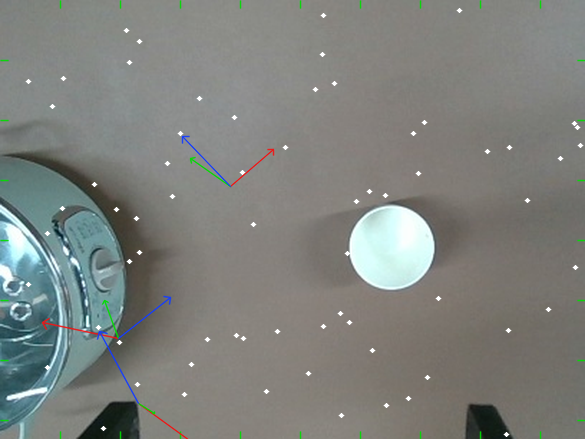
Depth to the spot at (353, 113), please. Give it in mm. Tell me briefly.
The camera is 561 millimeters from the spot at (353, 113).
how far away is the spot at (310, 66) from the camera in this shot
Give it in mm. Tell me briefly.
Close to 557 millimeters.
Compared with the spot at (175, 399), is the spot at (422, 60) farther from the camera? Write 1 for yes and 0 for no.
0
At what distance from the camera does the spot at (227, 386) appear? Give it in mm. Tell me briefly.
627 millimeters or so.
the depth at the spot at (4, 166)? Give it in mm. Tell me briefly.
It's about 539 millimeters away.
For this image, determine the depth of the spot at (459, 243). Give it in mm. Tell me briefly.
The spot at (459, 243) sits about 572 millimeters away.
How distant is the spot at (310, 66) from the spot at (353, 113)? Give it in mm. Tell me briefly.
Approximately 64 millimeters.
